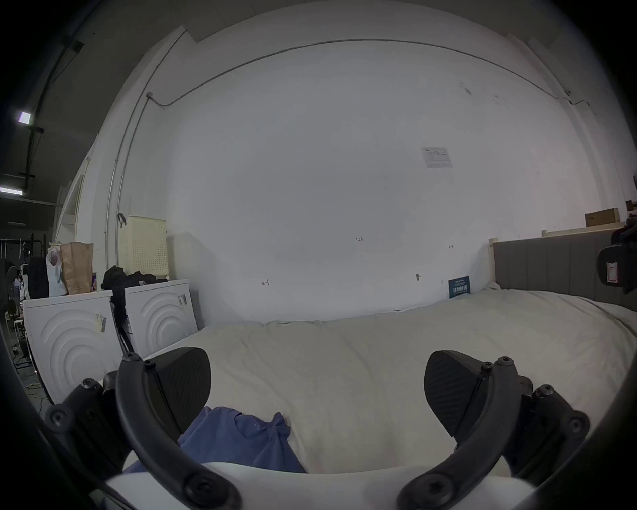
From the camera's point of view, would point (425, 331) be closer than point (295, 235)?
Yes

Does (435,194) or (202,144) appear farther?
(202,144)

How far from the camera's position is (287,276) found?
1219 mm

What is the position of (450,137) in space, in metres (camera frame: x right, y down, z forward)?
(1.011, -0.905, 1.060)

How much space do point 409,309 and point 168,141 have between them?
9.151 feet

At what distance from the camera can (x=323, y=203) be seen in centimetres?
119.5

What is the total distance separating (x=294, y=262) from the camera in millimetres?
1215

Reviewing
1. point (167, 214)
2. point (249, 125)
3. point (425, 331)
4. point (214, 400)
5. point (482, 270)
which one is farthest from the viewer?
point (167, 214)

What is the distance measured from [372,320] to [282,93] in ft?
6.11

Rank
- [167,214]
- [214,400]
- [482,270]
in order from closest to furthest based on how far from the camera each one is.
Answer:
[214,400], [482,270], [167,214]

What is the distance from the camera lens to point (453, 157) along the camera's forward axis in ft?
3.48

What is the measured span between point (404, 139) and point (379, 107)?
34.3cm

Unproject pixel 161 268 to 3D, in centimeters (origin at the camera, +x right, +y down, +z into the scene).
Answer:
(-122.5, 10.4, 116.7)

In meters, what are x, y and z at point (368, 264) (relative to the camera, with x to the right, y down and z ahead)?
(0.307, 0.060, 1.146)

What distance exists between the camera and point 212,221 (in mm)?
1318

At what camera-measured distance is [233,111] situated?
1323 mm

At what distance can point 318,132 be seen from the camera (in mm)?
1206

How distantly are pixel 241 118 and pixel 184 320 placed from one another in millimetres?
1681

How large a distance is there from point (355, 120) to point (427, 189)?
0.72 m

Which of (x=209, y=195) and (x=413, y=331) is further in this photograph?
(x=209, y=195)

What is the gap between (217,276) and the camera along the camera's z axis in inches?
51.24

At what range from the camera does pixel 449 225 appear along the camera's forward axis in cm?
107.0

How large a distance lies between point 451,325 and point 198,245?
1709mm
